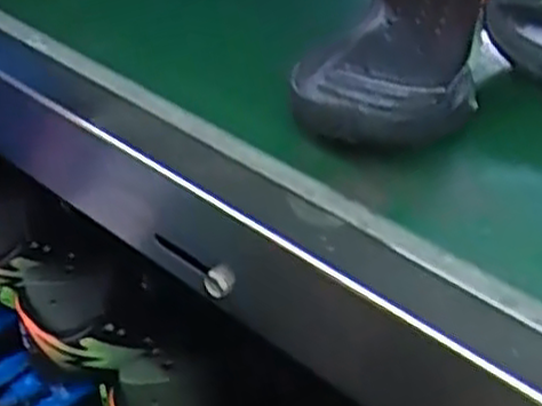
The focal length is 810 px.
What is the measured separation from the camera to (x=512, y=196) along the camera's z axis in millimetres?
481

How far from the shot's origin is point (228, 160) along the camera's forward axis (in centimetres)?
46.3

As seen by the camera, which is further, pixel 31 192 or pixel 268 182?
pixel 31 192

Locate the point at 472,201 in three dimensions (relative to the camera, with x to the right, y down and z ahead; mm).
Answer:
(114, -1, 470)

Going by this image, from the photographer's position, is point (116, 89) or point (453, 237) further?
point (116, 89)

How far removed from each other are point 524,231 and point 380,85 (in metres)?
0.124

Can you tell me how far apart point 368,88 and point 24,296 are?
428mm

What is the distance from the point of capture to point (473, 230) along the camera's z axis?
458 mm

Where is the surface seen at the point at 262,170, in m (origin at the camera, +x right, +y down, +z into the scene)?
(-0.005, -0.018, 0.460)

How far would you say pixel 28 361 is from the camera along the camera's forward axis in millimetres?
840

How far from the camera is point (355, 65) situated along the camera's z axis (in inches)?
21.09

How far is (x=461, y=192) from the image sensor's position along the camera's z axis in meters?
0.473

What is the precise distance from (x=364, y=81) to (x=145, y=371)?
1.086 ft

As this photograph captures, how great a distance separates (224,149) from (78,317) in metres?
0.382

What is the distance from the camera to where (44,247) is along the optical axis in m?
0.862

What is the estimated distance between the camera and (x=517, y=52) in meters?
0.585

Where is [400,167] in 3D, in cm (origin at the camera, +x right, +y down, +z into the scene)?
(7.5, -2.1, 47.7)

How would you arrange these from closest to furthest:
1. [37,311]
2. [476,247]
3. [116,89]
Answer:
1. [476,247]
2. [116,89]
3. [37,311]

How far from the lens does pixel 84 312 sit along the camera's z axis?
30.80 inches

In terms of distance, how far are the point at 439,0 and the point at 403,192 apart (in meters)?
0.215

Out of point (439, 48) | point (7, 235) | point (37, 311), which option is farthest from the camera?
point (7, 235)

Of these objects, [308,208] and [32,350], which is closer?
[308,208]

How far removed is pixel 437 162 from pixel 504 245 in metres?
0.063
